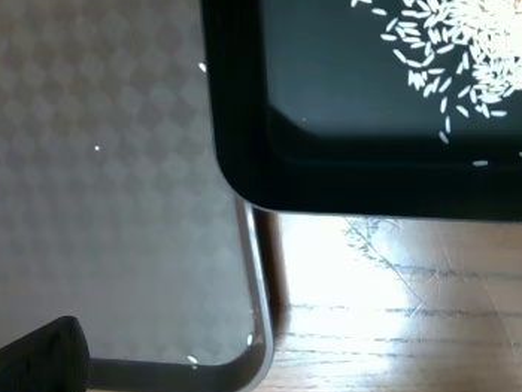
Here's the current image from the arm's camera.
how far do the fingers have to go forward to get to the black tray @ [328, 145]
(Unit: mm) roughly 140 mm
